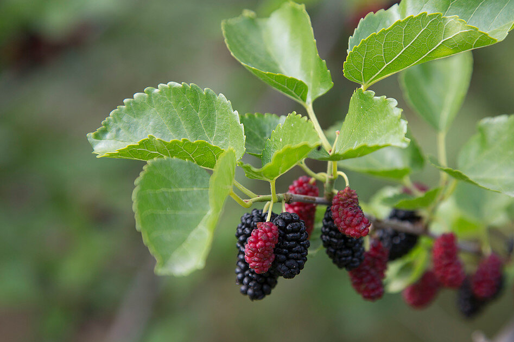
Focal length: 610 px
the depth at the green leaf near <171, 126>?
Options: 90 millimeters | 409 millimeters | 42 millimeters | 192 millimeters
192 millimeters
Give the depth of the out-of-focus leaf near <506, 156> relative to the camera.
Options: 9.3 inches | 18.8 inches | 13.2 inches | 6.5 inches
9.3 inches
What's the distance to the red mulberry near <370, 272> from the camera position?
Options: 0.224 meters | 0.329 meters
0.224 meters
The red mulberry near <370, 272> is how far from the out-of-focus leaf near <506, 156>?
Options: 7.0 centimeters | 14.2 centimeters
7.0 centimeters
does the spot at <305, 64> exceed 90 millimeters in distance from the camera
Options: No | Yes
Yes
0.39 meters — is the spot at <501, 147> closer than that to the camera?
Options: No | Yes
Yes
